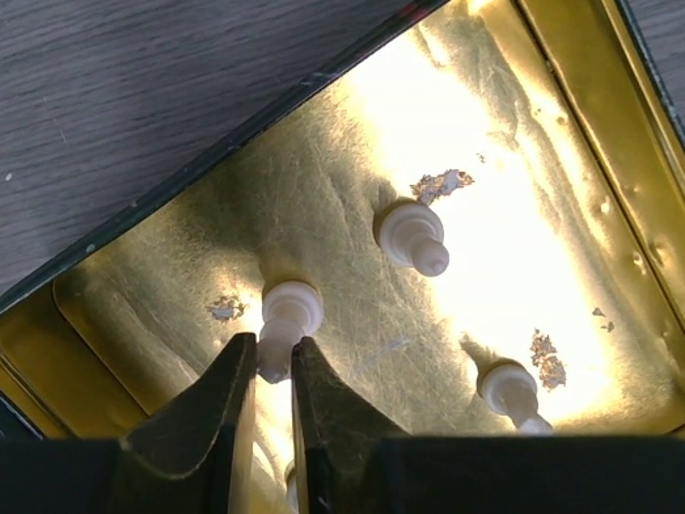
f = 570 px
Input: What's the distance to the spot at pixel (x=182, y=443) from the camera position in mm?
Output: Approx. 74 millimetres
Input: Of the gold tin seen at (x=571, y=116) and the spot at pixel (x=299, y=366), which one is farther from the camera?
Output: The gold tin seen at (x=571, y=116)
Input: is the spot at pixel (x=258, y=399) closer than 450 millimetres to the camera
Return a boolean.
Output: True
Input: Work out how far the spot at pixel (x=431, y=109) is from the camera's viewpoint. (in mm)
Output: Approx. 173 millimetres
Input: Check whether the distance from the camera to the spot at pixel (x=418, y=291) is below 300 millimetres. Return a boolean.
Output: True
